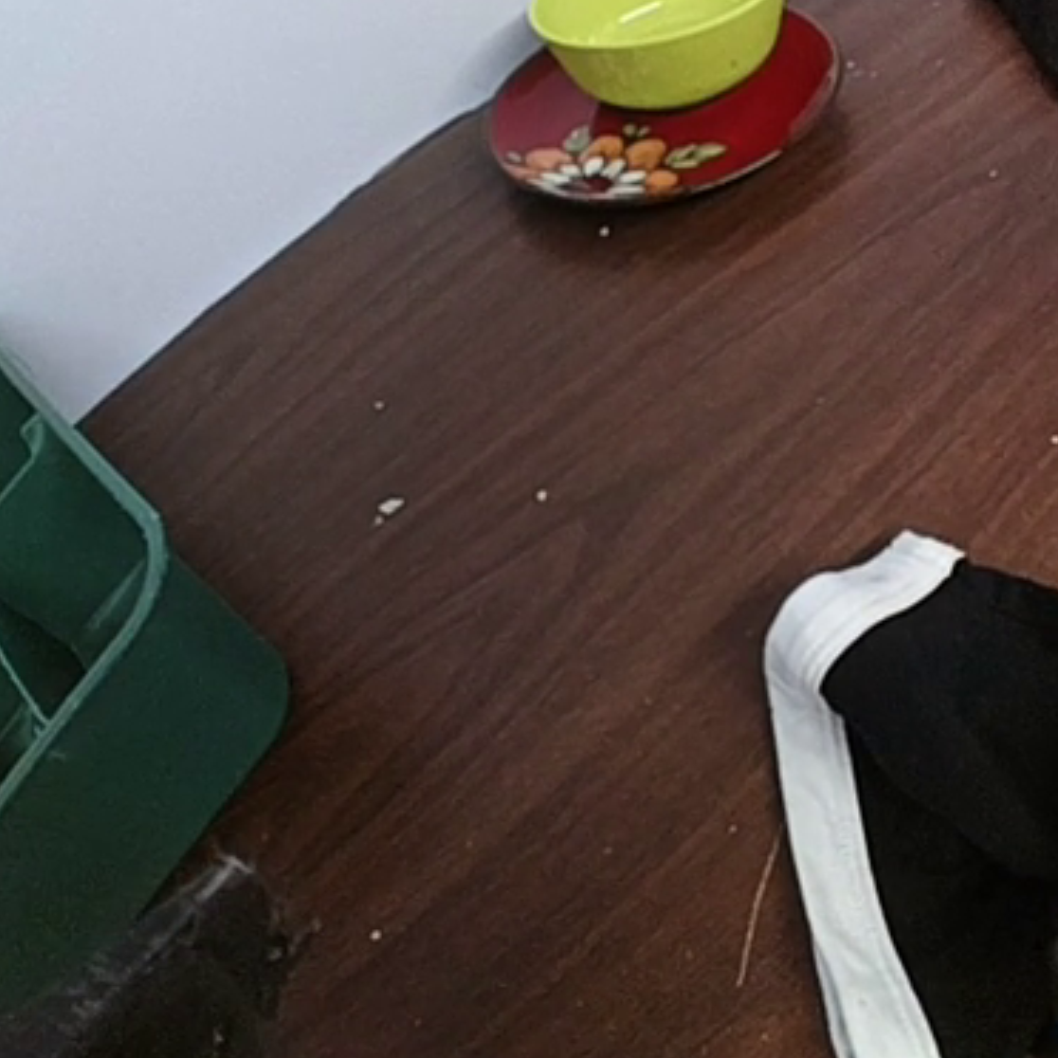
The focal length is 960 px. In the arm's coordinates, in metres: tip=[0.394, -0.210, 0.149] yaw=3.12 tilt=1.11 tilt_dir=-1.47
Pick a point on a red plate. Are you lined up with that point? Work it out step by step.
Red plate: pixel (573, 149)
Spot straight below the gripper: (804, 1018)
Error right in the image ~ -0.070 m
Error up in the image ~ 0.331 m
Image right, in the arm's axes = (cos(yaw), sin(yaw)) = (cos(3.12), sin(3.12)) = (-1.000, 0.022)
Image up, in the arm's axes = (-sin(yaw), cos(yaw)) = (-0.022, -1.000)
Move = error right * image right + error up * image up = -0.070 * (-1.000, 0.022) + 0.331 * (-0.022, -1.000) = (0.063, -0.333) m
Goal = tip + move = (0.394, -0.210) + (0.063, -0.333) = (0.457, -0.543) m
Distance to move = sqrt(0.063**2 + (-0.333)**2) = 0.339 m
Lined up (within 0.02 m)? 0.339 >= 0.02, so no
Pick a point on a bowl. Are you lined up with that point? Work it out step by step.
Bowl: pixel (618, 1)
Spot straight below the gripper: (804, 1018)
Error right in the image ~ -0.045 m
Error up in the image ~ 0.403 m
Image right, in the arm's axes = (cos(yaw), sin(yaw)) = (cos(3.12), sin(3.12)) = (-1.000, 0.022)
Image up, in the arm's axes = (-sin(yaw), cos(yaw)) = (-0.022, -1.000)
Move = error right * image right + error up * image up = -0.045 * (-1.000, 0.022) + 0.403 * (-0.022, -1.000) = (0.036, -0.404) m
Goal = tip + move = (0.394, -0.210) + (0.036, -0.404) = (0.430, -0.614) m
Distance to move = sqrt(0.036**2 + (-0.404)**2) = 0.406 m
Lined up (within 0.02 m)? 0.406 >= 0.02, so no
